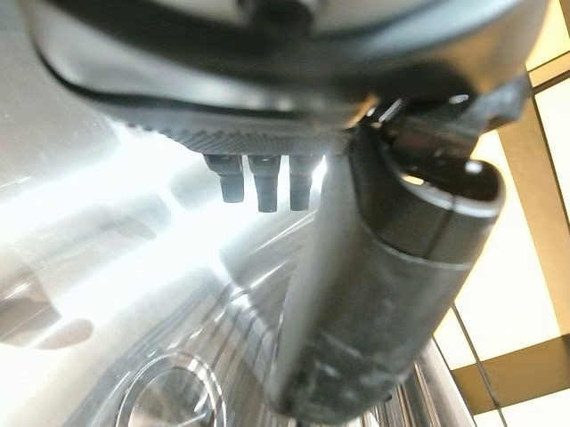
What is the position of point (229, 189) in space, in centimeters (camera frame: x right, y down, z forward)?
(-3.9, -2.0, 15.4)

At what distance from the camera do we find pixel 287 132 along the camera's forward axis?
0.06 meters

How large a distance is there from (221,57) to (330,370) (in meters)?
0.07

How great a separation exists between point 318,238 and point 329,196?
1.0 cm

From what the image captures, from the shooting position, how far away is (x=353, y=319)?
5.7 centimetres

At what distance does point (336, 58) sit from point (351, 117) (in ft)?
0.04

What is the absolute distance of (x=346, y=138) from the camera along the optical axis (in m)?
0.06

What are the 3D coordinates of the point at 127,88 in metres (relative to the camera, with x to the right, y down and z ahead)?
(-0.029, -0.023, 0.046)

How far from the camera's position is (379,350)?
0.191 ft

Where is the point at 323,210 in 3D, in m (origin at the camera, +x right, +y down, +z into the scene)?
(0.006, -0.003, 0.064)

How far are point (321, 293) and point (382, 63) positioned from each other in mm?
45

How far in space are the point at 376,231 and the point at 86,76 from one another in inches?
2.17

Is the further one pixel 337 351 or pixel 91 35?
pixel 337 351

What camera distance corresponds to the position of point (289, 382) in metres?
0.07

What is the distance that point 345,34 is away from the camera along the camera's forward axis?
0.04 m

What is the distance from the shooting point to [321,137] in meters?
0.07

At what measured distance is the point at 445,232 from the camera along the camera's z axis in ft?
0.15

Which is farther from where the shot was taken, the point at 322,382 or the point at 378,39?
the point at 322,382

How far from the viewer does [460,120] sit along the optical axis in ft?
0.16

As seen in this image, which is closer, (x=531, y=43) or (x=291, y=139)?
(x=531, y=43)
